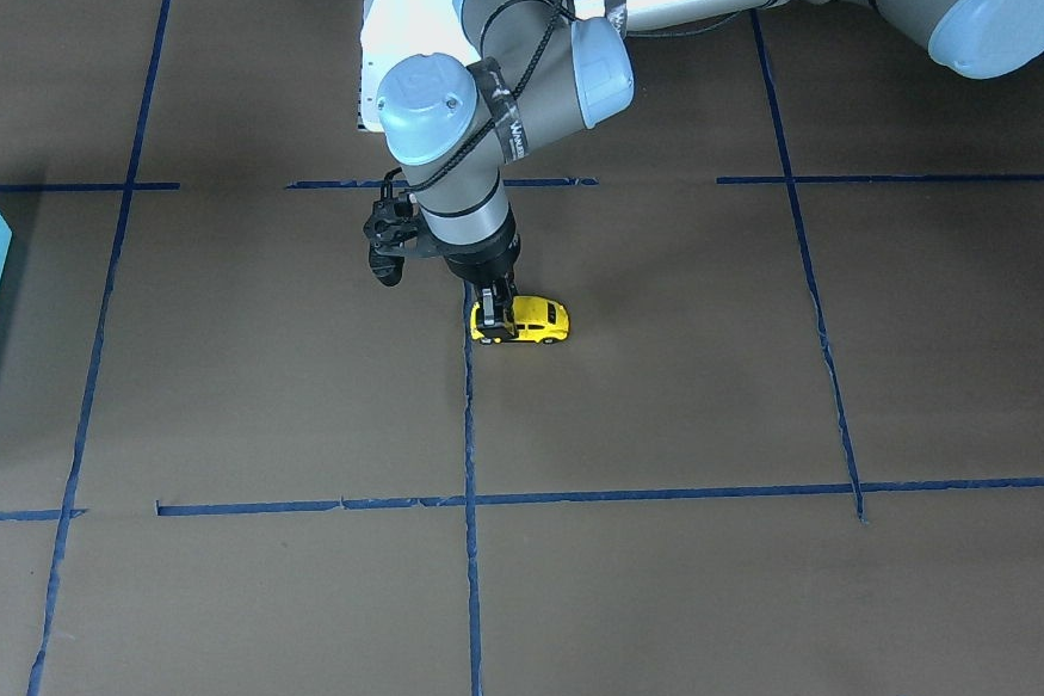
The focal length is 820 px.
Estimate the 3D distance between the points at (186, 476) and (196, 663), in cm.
18.4
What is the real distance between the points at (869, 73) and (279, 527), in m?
0.942
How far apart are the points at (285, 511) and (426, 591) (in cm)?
16.2
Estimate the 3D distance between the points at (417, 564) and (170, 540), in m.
0.243
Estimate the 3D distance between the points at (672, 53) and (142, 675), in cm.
96.6
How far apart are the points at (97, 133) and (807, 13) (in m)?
0.944
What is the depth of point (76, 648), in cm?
76.0
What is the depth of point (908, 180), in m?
1.023
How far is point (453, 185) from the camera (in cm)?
65.5
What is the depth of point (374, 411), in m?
0.874
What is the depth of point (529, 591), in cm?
80.1
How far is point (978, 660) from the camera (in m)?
0.786
